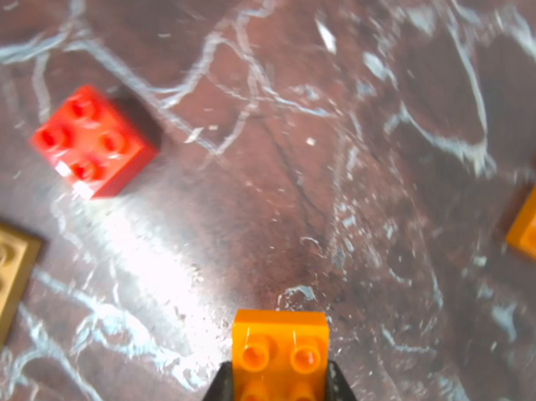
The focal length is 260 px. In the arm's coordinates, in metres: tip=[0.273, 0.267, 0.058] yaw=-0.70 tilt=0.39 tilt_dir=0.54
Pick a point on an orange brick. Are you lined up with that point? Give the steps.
Orange brick: pixel (280, 335)
Where the gripper would land: (278, 374)
Gap right in the image ~ 0.000 m
Gap up in the image ~ 0.018 m
Image right, in the arm's axes = (cos(yaw), sin(yaw)) = (cos(-0.70), sin(-0.70)) = (0.765, -0.644)
Image up, in the arm's axes = (-sin(yaw), cos(yaw)) = (0.644, 0.765)
Move = gap right * image right + gap up * image up = 0.000 * (0.765, -0.644) + 0.018 * (0.644, 0.765) = (0.012, 0.014) m
Target = tip + move = (0.273, 0.267) + (0.012, 0.014) = (0.285, 0.281) m
Distance to move = sqrt(0.012**2 + 0.014**2) = 0.018 m
Lined up (within 0.02 m)? 0.018 < 0.02, so yes
